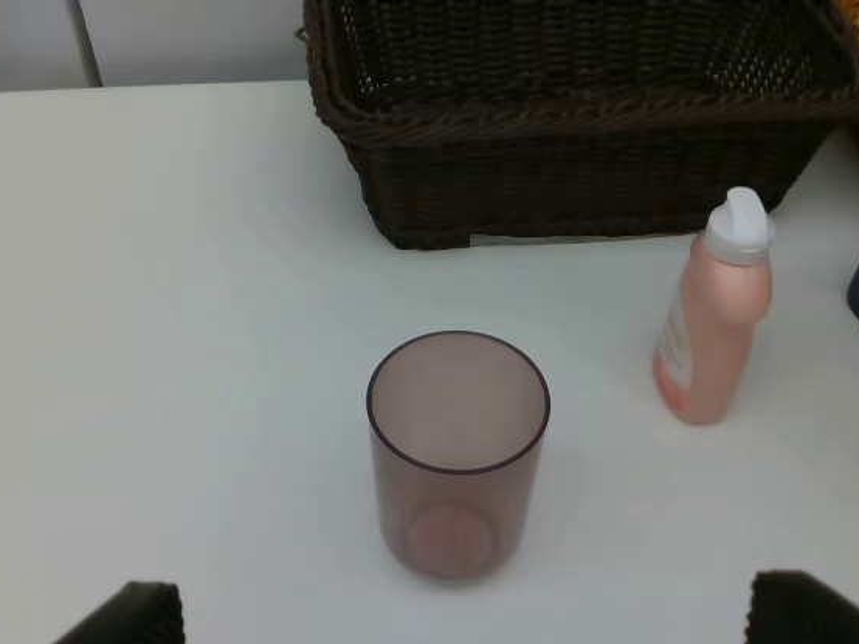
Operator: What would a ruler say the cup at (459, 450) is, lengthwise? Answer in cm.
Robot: 10.9
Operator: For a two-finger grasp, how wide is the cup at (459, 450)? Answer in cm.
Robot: 6.2
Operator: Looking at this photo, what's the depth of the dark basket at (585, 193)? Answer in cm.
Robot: 52.3
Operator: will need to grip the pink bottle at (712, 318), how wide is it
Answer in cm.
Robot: 4.4
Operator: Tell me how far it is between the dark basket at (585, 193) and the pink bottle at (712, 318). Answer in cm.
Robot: 13.0
